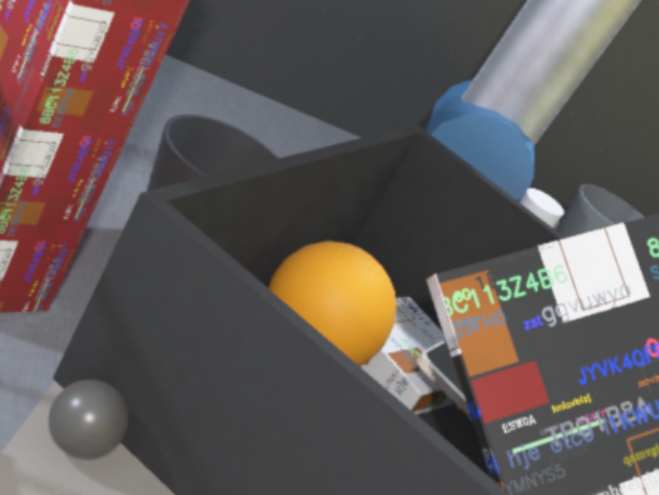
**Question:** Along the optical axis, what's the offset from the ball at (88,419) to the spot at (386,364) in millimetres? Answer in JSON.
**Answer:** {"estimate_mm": 179}

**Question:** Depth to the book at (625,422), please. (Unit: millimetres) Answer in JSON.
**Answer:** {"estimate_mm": 555}

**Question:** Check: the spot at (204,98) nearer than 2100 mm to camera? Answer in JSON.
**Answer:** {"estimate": true}

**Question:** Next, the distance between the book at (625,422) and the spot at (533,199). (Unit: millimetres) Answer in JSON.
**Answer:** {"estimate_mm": 222}

